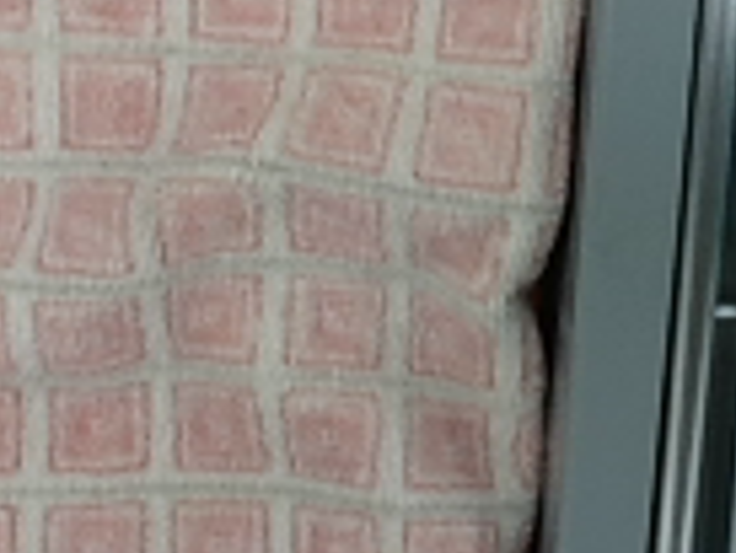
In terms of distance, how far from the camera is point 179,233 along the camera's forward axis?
0.29m

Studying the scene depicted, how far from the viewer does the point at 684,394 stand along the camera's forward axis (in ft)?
0.87

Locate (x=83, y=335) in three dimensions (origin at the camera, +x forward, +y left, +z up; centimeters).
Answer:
(30.0, 5.0, -1.0)

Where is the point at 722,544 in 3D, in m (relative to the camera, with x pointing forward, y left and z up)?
(0.358, -0.078, -0.060)

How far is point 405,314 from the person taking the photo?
11.77 inches

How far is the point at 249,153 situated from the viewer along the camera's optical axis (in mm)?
282

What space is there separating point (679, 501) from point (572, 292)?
0.04 meters

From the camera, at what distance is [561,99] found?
0.27 metres

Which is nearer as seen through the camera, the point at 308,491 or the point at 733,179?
the point at 308,491

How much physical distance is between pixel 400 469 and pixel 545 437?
0.03 metres

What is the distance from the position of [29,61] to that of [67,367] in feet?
0.18

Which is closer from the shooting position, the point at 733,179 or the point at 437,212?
the point at 437,212

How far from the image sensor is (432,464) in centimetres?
29.7

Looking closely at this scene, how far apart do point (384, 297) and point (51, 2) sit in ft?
0.25

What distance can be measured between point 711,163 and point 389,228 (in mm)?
59

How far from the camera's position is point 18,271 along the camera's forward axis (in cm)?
29.8

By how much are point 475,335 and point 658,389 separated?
3.9cm

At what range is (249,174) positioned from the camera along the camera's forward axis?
28.2 centimetres

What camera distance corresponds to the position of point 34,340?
0.30 metres

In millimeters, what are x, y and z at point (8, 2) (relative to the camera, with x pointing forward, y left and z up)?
(291, 61, 47)
